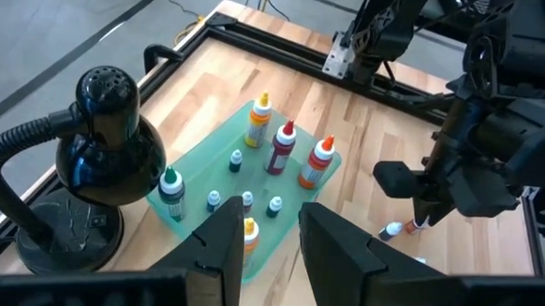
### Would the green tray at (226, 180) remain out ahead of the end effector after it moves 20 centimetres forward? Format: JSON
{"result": true}

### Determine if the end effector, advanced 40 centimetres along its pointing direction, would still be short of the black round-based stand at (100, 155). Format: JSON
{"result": false}

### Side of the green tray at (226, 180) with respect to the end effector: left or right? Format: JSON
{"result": "left"}

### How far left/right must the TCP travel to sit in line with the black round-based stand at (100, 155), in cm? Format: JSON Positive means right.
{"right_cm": -17.0}

